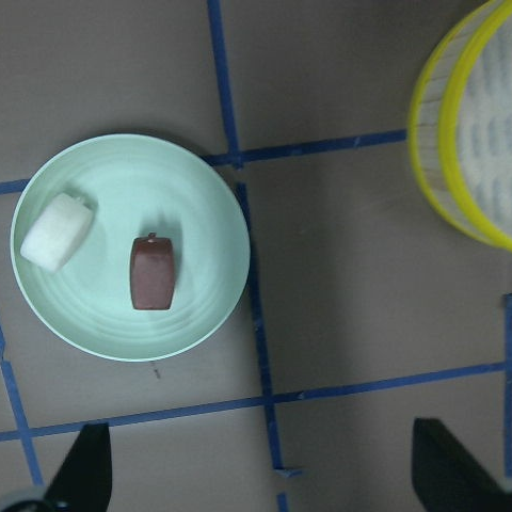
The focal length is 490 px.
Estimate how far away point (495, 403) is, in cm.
49.9
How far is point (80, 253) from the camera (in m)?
0.436
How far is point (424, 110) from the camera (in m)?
0.396
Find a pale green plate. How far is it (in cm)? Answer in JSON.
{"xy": [144, 186], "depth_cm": 42.5}
